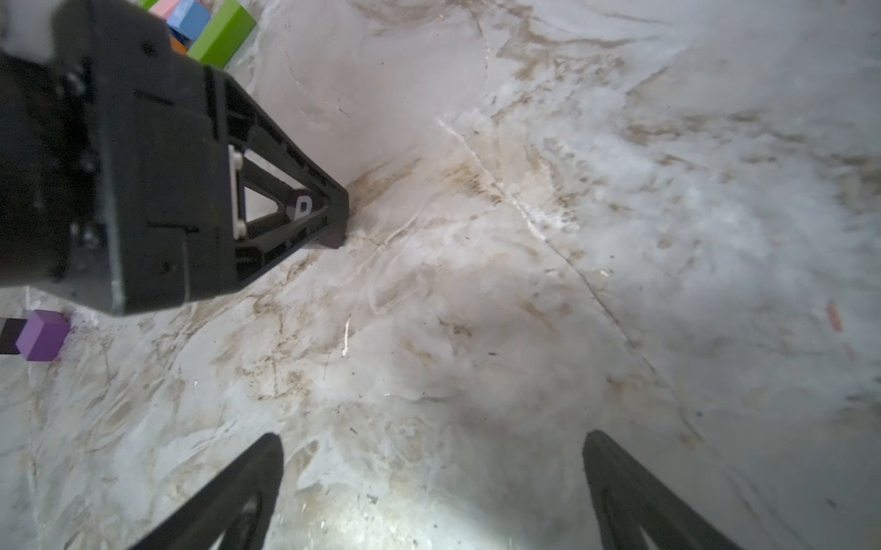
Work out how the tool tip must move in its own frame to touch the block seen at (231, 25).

Left 17.0 cm, then up 14.5 cm, then forward 24.8 cm

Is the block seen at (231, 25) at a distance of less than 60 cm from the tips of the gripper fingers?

Yes

